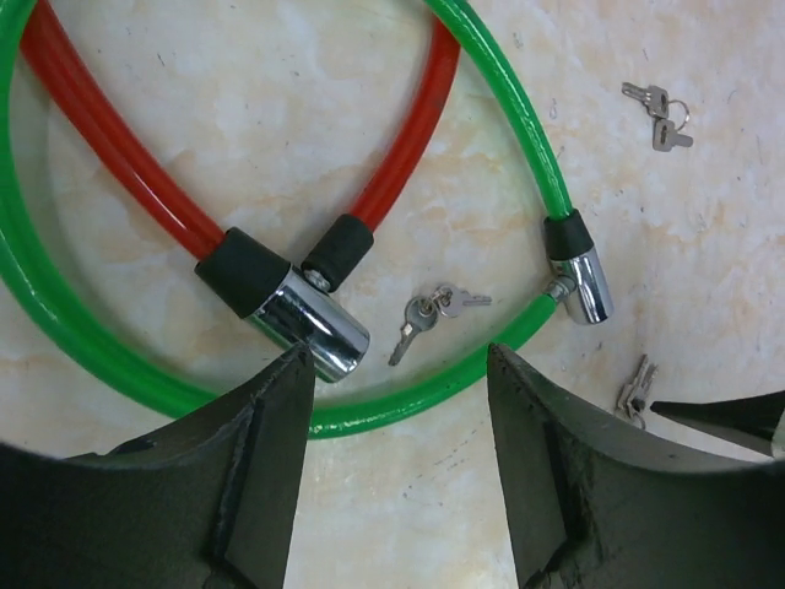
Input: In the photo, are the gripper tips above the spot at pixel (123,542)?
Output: yes
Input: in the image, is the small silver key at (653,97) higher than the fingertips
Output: yes
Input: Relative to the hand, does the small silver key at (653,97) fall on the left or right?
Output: right
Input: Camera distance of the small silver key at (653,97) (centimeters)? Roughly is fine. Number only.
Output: 28
